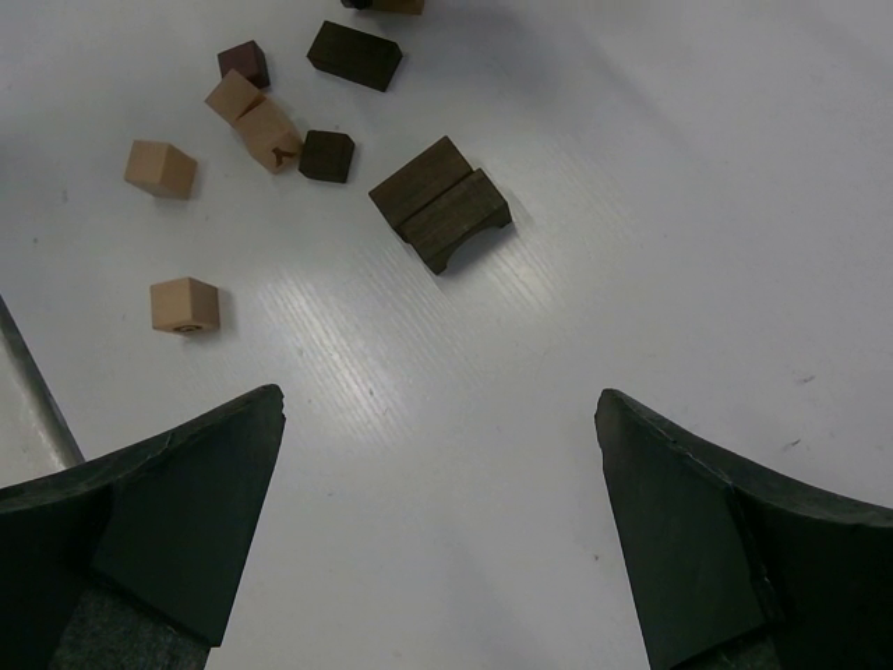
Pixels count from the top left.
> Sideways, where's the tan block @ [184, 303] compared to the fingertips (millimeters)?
Relative to the jaws, the side-to-side position of the tan block @ [184, 303] is 169 millimetres to the left.
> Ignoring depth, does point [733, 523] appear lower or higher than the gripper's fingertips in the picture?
Point [733, 523] is lower in the picture.
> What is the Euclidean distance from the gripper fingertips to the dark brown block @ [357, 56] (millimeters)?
The dark brown block @ [357, 56] is located 304 millimetres from the end effector's fingertips.
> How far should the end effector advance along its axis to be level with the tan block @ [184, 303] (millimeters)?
The approach-axis offset between the TCP and the tan block @ [184, 303] is 153 millimetres.
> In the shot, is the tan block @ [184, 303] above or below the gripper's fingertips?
The tan block @ [184, 303] appears above the gripper's fingertips in the shot.
